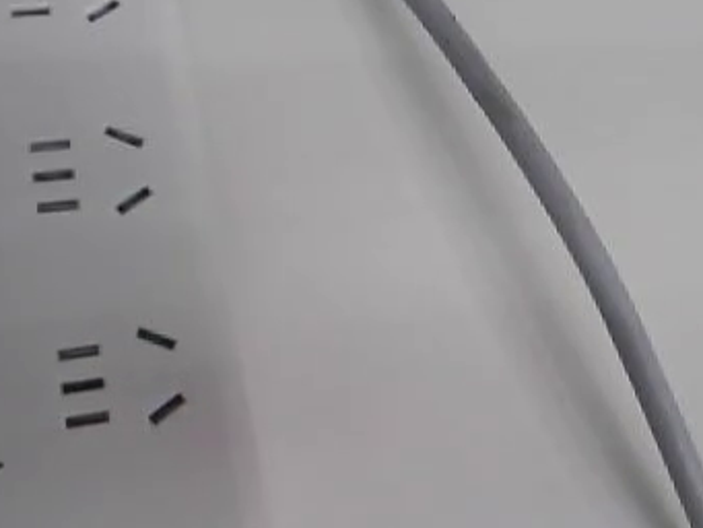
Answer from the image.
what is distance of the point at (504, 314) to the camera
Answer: 24.0 cm
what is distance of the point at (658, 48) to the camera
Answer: 27.6 cm
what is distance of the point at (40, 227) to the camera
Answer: 19.2 cm
